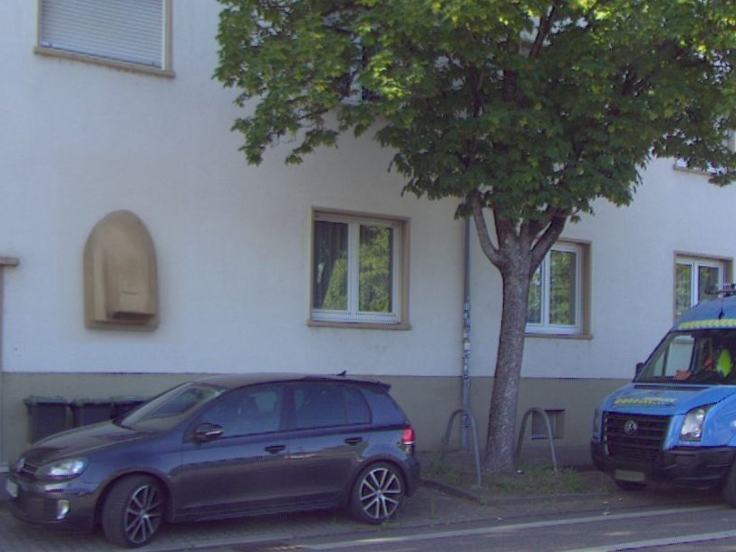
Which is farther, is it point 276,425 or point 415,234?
point 415,234

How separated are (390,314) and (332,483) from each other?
5.62 meters

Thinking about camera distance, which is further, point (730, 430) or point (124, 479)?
point (730, 430)

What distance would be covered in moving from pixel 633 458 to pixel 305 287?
517cm

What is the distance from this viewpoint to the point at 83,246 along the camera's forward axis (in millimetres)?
12016

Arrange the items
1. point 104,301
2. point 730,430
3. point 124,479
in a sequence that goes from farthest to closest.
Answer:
point 104,301, point 730,430, point 124,479

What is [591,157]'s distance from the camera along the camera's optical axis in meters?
11.1

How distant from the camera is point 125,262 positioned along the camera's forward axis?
40.5 ft

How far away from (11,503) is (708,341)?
31.2 feet

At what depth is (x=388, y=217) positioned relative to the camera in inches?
552

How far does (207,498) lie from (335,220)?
645 centimetres

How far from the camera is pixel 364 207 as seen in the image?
13.8m

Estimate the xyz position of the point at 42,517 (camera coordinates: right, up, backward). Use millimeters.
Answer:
(-2821, -2000, -7514)

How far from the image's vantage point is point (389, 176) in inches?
551

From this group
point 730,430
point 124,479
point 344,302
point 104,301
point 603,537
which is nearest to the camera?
point 124,479

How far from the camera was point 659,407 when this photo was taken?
34.5 feet

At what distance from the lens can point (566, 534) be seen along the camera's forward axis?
825 centimetres

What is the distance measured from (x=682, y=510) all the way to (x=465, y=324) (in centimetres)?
545

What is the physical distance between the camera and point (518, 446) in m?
14.8

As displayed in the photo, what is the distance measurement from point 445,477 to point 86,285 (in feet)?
17.4

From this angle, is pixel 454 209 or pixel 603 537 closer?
pixel 603 537

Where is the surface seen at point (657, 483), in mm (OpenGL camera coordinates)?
(3975, -2738, -12145)

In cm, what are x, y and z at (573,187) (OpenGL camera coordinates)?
(249, 103, -1107)
